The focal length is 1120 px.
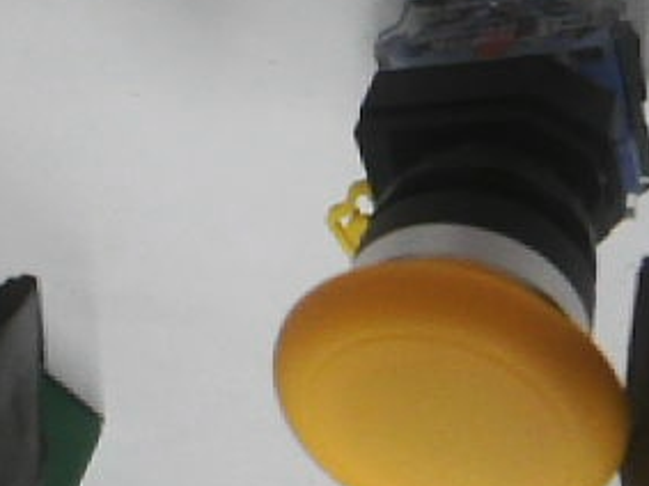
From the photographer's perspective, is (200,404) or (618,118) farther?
(200,404)

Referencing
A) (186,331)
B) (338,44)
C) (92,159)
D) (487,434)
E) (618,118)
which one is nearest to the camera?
(487,434)

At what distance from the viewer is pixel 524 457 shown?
0.12m

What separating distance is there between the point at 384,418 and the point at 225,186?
3.66 inches

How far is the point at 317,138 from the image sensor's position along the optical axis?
0.19 m

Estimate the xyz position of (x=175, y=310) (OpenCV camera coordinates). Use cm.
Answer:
(-3.0, 1.3, 22.8)

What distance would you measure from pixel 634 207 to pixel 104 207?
0.318 feet

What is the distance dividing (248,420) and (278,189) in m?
0.06

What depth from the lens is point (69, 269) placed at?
22.6cm

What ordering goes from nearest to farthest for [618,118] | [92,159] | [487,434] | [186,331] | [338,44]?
1. [487,434]
2. [618,118]
3. [338,44]
4. [92,159]
5. [186,331]

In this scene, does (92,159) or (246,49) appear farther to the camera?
(92,159)

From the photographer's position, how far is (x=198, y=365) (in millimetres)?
238

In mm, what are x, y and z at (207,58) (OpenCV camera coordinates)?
(-20, -31, 187)

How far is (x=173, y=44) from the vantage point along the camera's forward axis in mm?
187

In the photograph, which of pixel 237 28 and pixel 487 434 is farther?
pixel 237 28

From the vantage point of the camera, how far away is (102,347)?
240mm

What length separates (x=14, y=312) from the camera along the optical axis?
0.11m

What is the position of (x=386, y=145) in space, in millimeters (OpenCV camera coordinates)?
(8, -12, 144)

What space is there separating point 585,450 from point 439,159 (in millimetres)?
38

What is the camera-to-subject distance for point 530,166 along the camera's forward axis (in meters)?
0.13

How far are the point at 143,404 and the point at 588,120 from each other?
0.470 feet

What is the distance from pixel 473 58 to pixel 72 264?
0.11 m

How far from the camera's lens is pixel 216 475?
0.26 m
